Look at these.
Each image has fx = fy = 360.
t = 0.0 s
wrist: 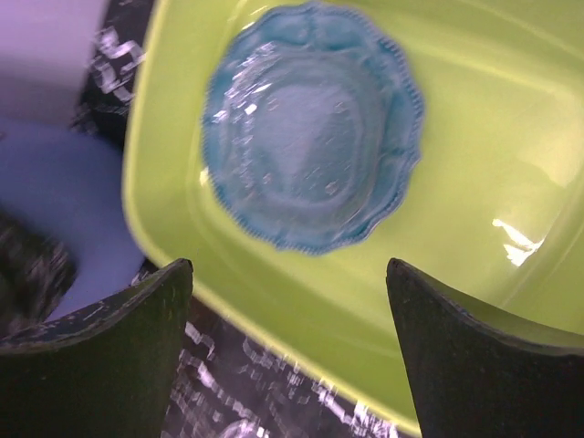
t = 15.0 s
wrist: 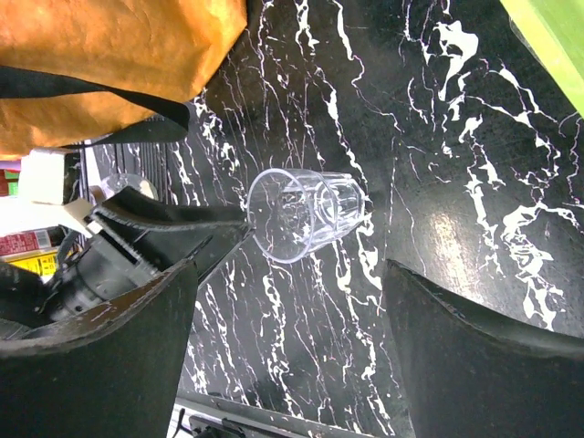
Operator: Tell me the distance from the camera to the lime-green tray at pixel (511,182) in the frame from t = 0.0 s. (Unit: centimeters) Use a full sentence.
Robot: The range from the camera to the lime-green tray at pixel (511,182) in the frame from t = 0.0 s is 25.6 cm.
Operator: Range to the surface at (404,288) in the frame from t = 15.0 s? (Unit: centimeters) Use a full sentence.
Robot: The surface at (404,288) in the frame from t = 15.0 s is at a depth of 11.8 cm.
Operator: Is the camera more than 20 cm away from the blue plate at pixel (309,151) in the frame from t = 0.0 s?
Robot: Yes.
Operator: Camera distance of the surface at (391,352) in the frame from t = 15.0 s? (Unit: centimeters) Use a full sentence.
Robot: From the lens, the surface at (391,352) in the frame from t = 15.0 s is about 36.3 cm away.
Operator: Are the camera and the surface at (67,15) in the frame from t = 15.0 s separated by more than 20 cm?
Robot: Yes.
